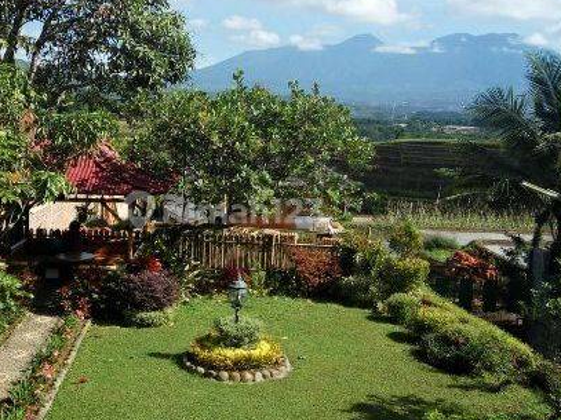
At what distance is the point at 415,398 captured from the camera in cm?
1437

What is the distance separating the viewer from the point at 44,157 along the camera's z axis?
17.6 meters

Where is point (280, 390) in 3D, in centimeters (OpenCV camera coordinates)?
(-1, 339, 1411)

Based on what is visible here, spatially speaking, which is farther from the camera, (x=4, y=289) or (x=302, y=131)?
(x=302, y=131)

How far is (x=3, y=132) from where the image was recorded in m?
13.3

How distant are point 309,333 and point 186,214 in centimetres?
1213

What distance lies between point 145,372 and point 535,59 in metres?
17.9

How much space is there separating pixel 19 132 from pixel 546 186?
57.1 ft

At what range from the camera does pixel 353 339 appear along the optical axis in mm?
18089

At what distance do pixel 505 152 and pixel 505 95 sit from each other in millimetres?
1907

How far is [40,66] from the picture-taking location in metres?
22.7

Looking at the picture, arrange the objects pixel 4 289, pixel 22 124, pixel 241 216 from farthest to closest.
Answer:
pixel 241 216 → pixel 22 124 → pixel 4 289

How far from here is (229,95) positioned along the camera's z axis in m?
21.0

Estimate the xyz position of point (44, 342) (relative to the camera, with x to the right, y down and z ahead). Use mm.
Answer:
(-5060, 2844, 15781)

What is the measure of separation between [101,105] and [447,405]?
571 inches

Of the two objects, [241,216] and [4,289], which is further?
[241,216]

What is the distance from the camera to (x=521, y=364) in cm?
1619

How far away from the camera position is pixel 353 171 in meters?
25.4

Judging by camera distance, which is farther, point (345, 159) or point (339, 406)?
point (345, 159)

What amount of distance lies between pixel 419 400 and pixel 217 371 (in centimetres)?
388

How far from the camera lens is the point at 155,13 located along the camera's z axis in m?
22.3

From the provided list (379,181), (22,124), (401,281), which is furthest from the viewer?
(379,181)

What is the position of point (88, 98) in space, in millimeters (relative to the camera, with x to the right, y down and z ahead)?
(-6032, -3519, 23250)
